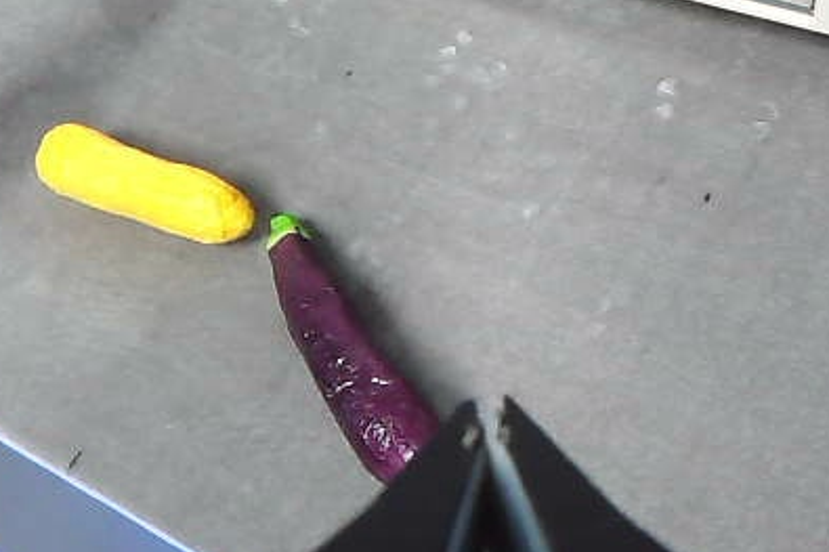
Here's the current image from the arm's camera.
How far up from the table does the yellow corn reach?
approx. 1.4 in
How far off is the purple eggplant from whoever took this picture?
approx. 15.8 in
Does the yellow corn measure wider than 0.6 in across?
yes
